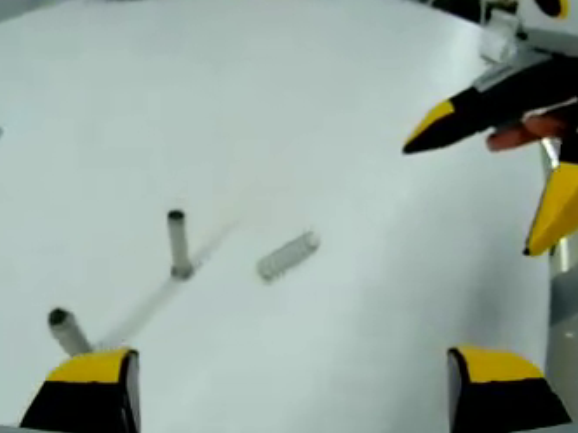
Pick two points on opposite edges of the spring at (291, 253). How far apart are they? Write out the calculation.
Actual size ≈ 5.5 cm
Edge pixels: (258, 276), (318, 236)
Size in pixels = √((318 − 258)² + (276 − 236)²) = 72 px
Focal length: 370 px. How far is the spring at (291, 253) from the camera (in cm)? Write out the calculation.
Depth = focal length × actual size / size in pixels = 370 × 5.5 / 72 = 28.3 cm
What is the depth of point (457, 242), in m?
0.315
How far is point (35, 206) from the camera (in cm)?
27.0
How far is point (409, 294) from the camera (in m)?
0.263
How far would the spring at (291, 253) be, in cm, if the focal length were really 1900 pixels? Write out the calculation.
Depth = focal length × actual size / size in pixels = 1900 × 5.5 / 72 = 145.1 cm
